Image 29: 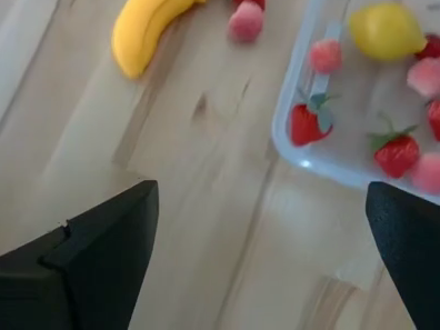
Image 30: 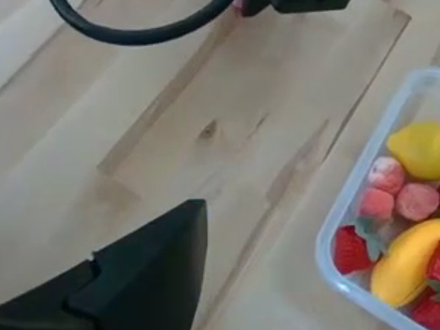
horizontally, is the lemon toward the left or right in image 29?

Right.

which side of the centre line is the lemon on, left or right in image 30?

Right.

